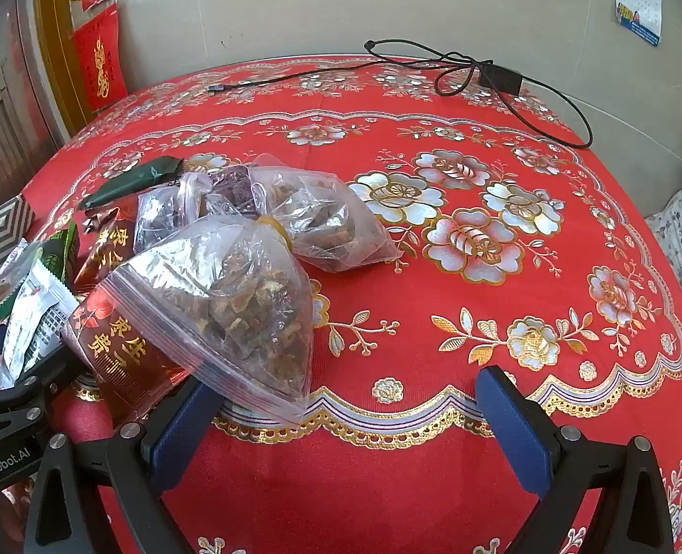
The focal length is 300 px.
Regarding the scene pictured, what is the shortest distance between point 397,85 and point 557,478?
0.401 m

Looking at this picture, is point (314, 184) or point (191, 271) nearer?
point (191, 271)

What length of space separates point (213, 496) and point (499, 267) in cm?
17.1

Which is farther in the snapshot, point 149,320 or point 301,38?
point 301,38

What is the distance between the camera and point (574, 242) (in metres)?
0.155

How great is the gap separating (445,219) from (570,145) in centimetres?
24.7

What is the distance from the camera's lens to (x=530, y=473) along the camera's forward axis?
57mm

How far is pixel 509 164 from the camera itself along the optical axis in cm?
20.8

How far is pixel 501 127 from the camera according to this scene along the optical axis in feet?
0.836

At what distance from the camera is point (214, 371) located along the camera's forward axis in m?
0.096

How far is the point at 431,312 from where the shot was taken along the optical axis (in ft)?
0.426

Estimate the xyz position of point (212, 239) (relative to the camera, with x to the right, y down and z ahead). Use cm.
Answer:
(-4.8, -1.4, 10.5)

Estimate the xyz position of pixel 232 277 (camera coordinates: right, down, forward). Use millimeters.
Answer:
(-37, 0, 99)

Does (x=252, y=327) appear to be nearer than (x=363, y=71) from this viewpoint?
Yes

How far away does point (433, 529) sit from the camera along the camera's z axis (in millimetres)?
75

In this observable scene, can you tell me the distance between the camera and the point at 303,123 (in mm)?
247

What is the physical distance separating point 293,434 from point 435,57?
62.5 centimetres

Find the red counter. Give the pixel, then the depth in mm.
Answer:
(452, 310), 130 mm
